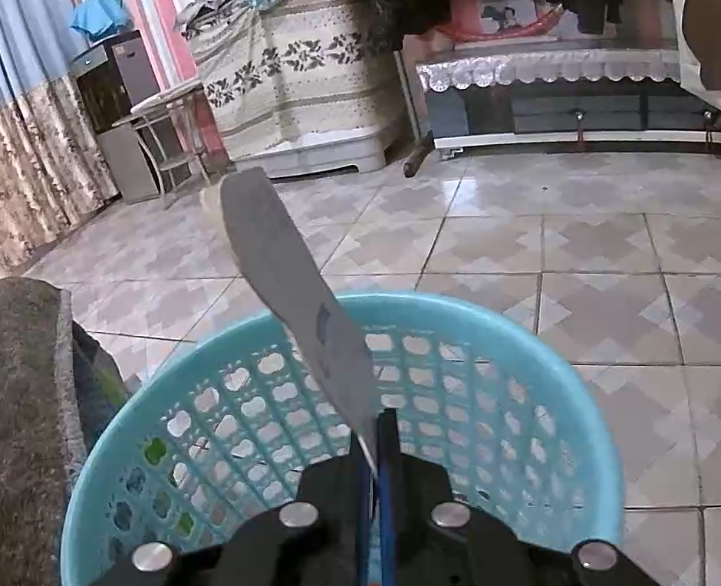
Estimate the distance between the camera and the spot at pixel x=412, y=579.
Roughly 6.6cm.

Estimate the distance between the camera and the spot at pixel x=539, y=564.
Roughly 6.8cm.

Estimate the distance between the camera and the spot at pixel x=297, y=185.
Roughly 203.7cm.

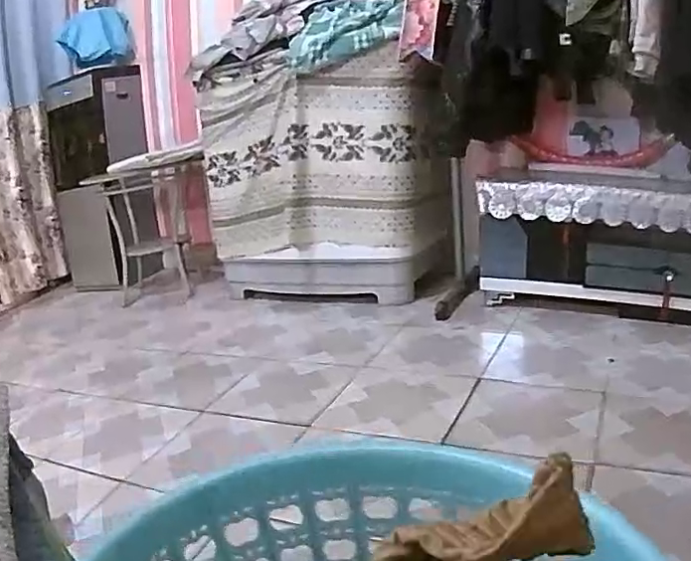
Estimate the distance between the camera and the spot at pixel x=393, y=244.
Roughly 195.9cm.

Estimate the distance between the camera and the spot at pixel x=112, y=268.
Roughly 274.0cm.

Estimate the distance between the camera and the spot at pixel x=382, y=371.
Roughly 155.2cm.

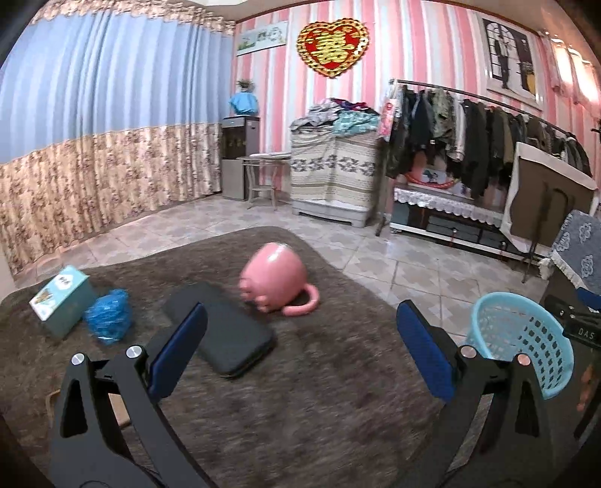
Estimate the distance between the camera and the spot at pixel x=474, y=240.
Roughly 160.1cm.

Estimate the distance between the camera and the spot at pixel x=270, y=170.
Roughly 254.0cm.

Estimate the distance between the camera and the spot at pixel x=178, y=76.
Roughly 184.7cm.

